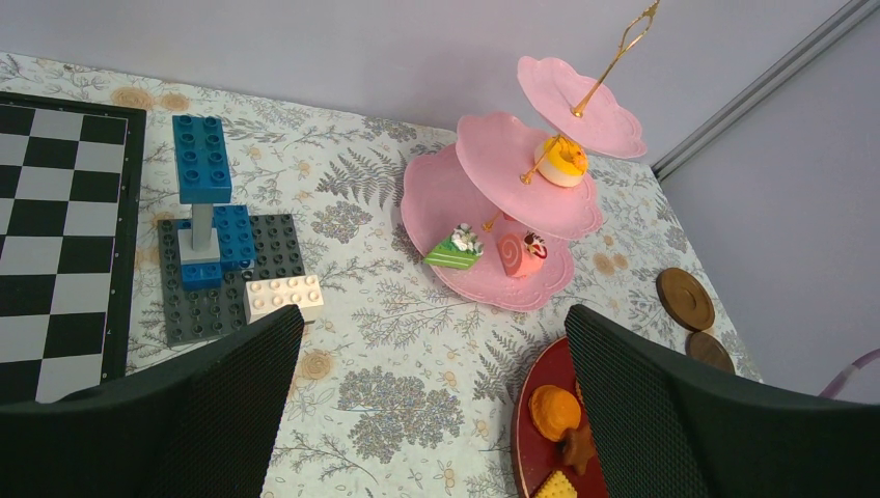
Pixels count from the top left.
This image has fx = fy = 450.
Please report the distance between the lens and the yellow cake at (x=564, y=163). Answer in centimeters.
Its depth is about 54.1 centimeters.
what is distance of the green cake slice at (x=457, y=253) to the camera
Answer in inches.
Looks like 20.5 inches.
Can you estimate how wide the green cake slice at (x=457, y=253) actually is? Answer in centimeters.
About 5.4 centimeters.
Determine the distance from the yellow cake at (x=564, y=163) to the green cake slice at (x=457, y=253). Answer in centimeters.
Roughly 17.2 centimeters.
